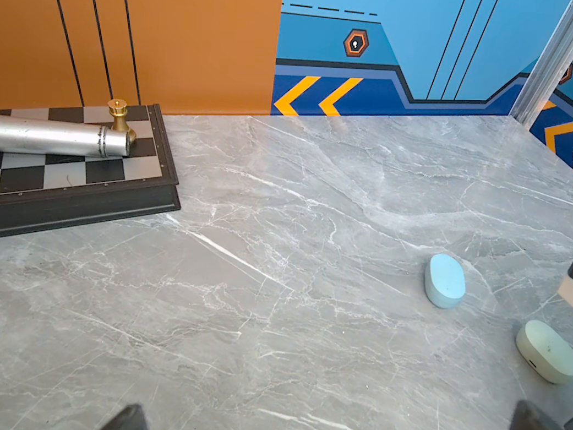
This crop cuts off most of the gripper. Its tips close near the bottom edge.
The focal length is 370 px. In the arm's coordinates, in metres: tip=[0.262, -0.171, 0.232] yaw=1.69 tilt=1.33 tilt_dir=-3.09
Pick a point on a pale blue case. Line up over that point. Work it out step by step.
Pale blue case: pixel (445, 281)
Where the gripper would land: below the image
Gap right in the image: about 0.175 m
Gap up in the image: about 0.223 m
Image right, in the arm's axes = (cos(yaw), sin(yaw)) = (cos(1.69), sin(1.69)) = (-0.119, 0.993)
Image up, in the arm's axes = (-sin(yaw), cos(yaw)) = (-0.993, -0.119)
Move = gap right * image right + gap up * image up = 0.175 * (-0.119, 0.993) + 0.223 * (-0.993, -0.119) = (-0.242, 0.147) m
Goal = tip + move = (0.262, -0.171) + (-0.242, 0.147) = (0.020, -0.024) m
Length of the move = sqrt((-0.242)^2 + 0.147^2) = 0.283 m
Already lined up (within 0.02 m)? 0.283 >= 0.02, so no
